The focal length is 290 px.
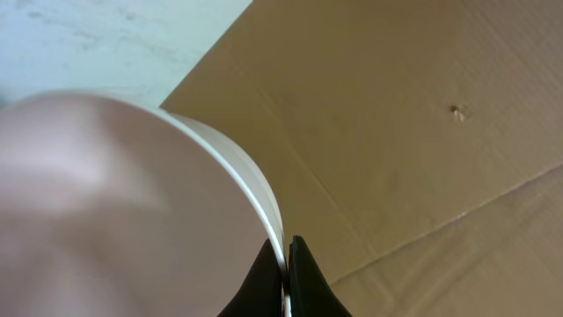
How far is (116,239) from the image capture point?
0.474 feet

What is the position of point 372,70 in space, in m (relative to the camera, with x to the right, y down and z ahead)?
(0.130, -0.119, 0.394)

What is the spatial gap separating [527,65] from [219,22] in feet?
1.321

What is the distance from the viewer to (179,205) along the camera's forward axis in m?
0.137

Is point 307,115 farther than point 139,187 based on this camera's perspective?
Yes

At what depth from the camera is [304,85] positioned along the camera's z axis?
42.1cm

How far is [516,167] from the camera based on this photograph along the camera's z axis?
35.8 cm

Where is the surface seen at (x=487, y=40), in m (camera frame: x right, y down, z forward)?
(0.261, -0.146, 0.353)

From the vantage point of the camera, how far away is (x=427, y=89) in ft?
1.237

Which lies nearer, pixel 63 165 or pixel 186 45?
pixel 63 165

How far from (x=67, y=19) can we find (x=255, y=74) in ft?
0.788

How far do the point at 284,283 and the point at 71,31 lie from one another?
0.325 m

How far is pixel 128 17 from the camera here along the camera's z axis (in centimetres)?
30.4

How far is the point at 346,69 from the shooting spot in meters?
0.403

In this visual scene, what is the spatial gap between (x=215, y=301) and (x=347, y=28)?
383 mm

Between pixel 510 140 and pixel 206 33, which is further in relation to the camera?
pixel 206 33

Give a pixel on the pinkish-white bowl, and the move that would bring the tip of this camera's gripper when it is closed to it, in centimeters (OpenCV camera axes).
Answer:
(115, 202), offset (-8.1, -1.2, 4.7)

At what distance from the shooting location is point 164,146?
126 millimetres
